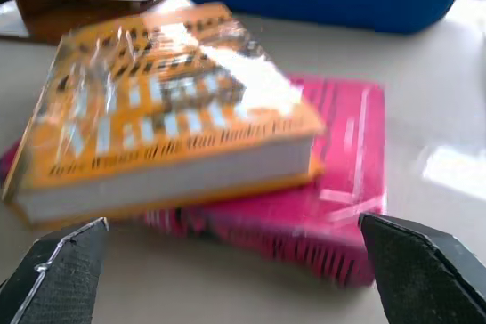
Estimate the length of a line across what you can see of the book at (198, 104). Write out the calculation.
Real size ≈ 13.9 cm
Endpoints: (23, 135), (296, 87)
Size in the image = √((296 − 23)² + (135 − 87)²) = 277 px
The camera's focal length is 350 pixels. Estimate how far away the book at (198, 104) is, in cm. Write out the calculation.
Distance = focal length × real size ÷ size in the image = 350 × 13.9 ÷ 277 = 17.6 cm
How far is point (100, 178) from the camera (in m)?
0.14
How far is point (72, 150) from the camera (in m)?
0.16
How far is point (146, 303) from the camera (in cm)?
15.2
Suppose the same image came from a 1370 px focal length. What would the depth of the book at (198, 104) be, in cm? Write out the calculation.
Distance = focal length × real size ÷ size in the image = 1370 × 13.9 ÷ 277 = 68.7 cm
